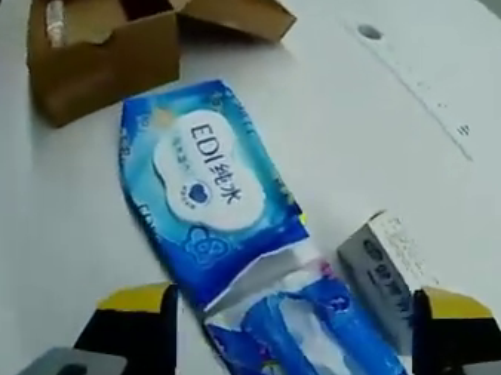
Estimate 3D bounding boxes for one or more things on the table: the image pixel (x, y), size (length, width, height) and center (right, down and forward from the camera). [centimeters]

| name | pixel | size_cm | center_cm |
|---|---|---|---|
| blue wet wipes pack | [196, 169] | [17.4, 11.6, 4.2] | [-4.1, -0.2, 25.4] |

